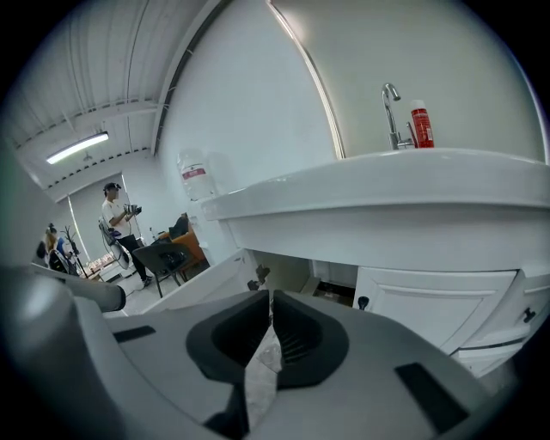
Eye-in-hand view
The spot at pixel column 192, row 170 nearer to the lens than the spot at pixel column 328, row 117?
Nope
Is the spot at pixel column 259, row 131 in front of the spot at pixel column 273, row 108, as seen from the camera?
Nope
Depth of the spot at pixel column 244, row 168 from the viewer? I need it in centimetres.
88.3
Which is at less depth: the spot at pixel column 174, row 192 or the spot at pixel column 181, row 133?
spot at pixel column 181, row 133
